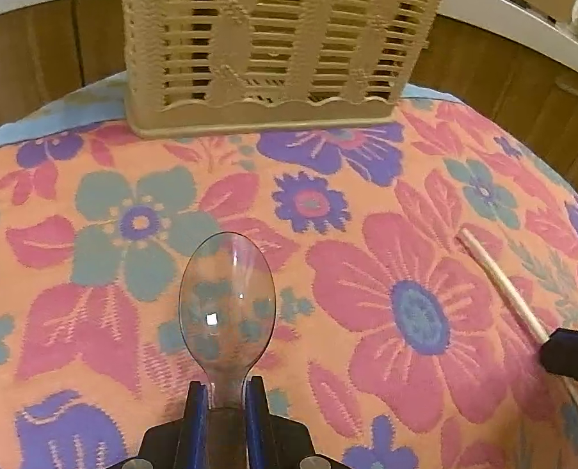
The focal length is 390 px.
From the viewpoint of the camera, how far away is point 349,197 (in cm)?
21.4

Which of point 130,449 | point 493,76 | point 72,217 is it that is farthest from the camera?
point 493,76

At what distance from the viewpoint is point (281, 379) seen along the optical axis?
0.139m

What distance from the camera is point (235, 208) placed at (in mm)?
190

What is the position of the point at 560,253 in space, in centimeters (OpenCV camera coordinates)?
(20.3, 0.4, 24.2)

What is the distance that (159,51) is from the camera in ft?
0.582

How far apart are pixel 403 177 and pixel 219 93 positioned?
121 mm

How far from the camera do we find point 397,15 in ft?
0.683

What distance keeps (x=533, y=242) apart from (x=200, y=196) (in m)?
0.222

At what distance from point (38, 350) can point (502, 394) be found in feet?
0.669

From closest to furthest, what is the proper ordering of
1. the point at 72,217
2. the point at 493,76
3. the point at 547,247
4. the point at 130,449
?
the point at 130,449, the point at 72,217, the point at 547,247, the point at 493,76

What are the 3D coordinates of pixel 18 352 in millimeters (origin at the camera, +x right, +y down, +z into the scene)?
(-102, 42, 119)

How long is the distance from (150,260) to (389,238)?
0.390 ft

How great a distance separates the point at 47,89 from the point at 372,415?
0.362m

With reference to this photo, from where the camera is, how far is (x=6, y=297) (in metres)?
0.131

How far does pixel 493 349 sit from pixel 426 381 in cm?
4.8

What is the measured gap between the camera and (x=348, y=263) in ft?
0.601

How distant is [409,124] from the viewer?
0.289m

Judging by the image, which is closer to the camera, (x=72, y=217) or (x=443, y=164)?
(x=72, y=217)

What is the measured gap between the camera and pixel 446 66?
1.546ft

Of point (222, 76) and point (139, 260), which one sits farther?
point (222, 76)

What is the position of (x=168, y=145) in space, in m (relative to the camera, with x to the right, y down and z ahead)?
(-0.066, -0.052, 0.211)

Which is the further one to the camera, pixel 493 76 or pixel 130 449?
pixel 493 76
